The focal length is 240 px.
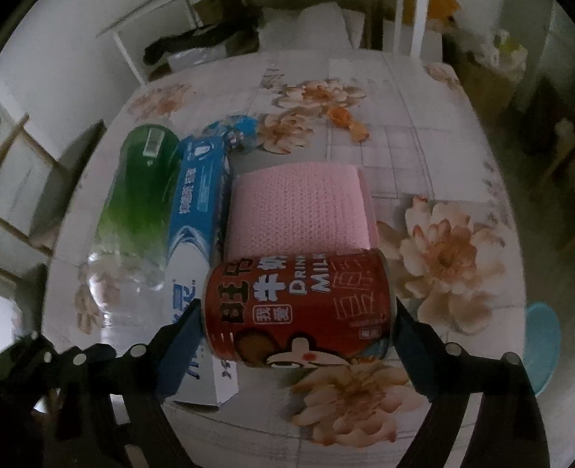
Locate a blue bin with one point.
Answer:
(543, 343)

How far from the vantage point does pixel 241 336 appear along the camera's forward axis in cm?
9.8

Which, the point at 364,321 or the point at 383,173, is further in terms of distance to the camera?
the point at 383,173

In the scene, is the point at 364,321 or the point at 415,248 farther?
the point at 415,248

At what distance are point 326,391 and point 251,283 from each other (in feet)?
0.323

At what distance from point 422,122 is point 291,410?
31.6 centimetres

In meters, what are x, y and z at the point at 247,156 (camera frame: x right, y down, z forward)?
(-0.042, -0.081, 0.233)

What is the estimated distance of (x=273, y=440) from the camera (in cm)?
12.1

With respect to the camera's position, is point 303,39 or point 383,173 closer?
point 383,173

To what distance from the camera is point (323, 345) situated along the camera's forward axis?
0.307 ft

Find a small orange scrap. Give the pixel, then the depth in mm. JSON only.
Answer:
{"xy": [344, 117], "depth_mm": 238}

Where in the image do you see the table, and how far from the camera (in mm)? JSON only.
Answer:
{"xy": [424, 114], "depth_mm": 228}

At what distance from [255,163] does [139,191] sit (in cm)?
11.6

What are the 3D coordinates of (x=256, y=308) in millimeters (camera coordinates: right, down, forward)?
(-14, 33, 100)

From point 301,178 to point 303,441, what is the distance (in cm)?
19.2

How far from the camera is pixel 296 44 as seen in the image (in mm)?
820

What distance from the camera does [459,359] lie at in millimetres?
57

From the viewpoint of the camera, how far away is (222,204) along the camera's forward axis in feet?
0.538

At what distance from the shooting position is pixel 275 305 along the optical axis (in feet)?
0.325

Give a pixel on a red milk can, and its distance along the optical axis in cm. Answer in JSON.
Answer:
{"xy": [299, 313], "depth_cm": 9.6}

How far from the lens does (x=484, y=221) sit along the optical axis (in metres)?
0.162
